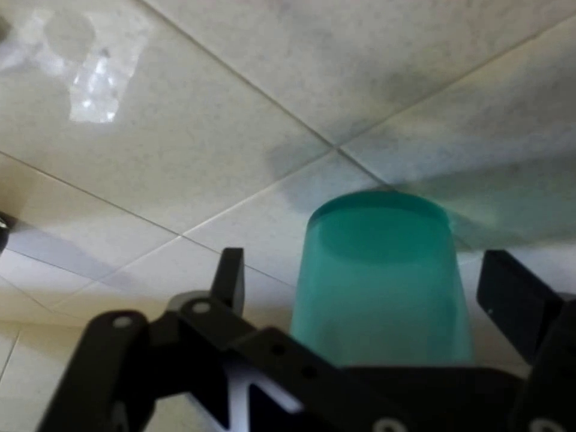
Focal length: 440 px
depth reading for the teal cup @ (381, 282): 149 mm
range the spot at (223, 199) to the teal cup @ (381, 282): 81 mm
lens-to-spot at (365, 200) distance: 176 mm
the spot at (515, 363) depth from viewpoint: 376 mm
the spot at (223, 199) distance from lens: 195 mm
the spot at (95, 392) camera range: 84 mm
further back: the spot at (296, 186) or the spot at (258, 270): the spot at (258, 270)
